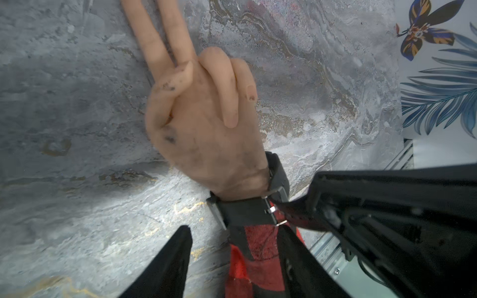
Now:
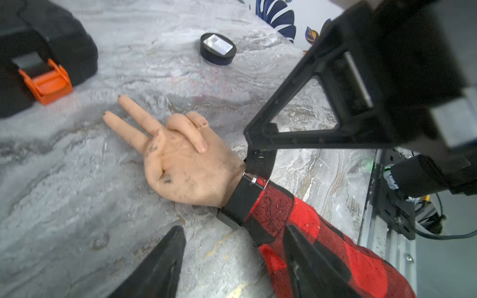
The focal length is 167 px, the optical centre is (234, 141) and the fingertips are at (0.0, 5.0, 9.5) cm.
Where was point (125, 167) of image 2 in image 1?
[115, 55]
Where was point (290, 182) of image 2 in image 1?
[293, 174]
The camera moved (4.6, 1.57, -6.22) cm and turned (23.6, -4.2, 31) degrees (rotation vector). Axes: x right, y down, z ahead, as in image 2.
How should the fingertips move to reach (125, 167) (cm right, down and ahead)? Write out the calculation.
Match in image 1: (115, 55)
Lens distortion: small, but non-square pixels can throw off triangulation
Estimated depth: about 20.1 cm
Right of the camera: about -13.2 cm
Down from the camera: about 3.0 cm
From the fingertips = (right, down, depth) - fingertips = (-13.2, 3.0, 20.1) - (0.0, 5.0, 9.5) = (-13.2, -2.0, 10.6) cm
Would closing now pinch that exact spot? no
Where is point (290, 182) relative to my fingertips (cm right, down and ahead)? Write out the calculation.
Match in image 1: (293, 174)
Lens distortion: small
Corrected for the turn = (293, 174) rotated by (-23.6, 4.2, -31) degrees = (347, 206)
Disparity in x = 347 - 290 = 57 px
Pixels from centre = 347 - 234 = 113 px
Depth = (focal length * move right - pixels from centre * move ahead) / disparity = (167 * 4.6 - 113 * (-6.22)) / 57 = (768.2 - (-702.86)) / 57 = 1471.06 / 57 = 25.8 cm
Right of the camera: about 8.7 cm
Down from the camera: about 5.9 cm
From the fingertips = (right, down, depth) - fingertips = (8.7, 5.9, 25.8) - (0.0, 5.0, 9.5) = (8.7, 0.9, 16.3) cm
Would closing now pinch that exact spot? no
